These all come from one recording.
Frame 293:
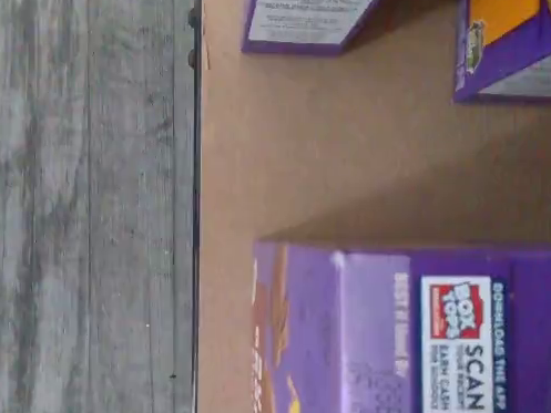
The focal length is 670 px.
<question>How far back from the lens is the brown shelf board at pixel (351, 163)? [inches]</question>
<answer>Somewhere near 12.7 in.</answer>
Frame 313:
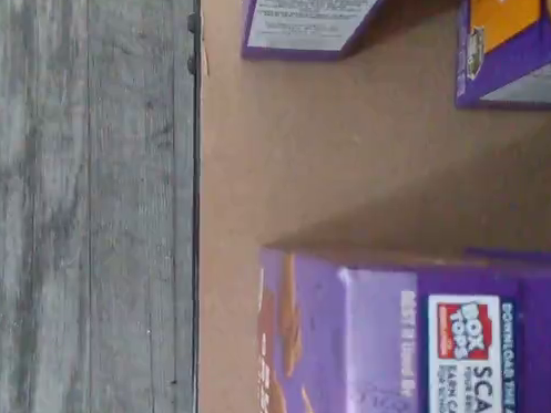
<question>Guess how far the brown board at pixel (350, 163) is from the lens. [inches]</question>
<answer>That's 12.7 in.</answer>
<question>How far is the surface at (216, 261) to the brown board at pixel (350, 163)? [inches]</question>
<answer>Just about 3.1 in.</answer>
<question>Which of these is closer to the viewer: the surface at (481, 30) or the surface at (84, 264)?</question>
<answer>The surface at (481, 30), by the look of it.</answer>
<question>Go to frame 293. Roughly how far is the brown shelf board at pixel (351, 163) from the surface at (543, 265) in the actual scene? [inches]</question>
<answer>~8.1 in</answer>
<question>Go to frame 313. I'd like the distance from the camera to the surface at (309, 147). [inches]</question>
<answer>The surface at (309, 147) sits about 12.6 in away.</answer>
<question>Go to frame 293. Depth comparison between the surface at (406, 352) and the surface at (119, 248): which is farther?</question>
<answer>The surface at (119, 248) is more distant.</answer>
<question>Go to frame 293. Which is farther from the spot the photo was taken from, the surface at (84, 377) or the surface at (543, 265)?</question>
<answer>That's the surface at (84, 377).</answer>
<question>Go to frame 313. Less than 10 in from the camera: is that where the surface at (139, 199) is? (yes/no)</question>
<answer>no</answer>
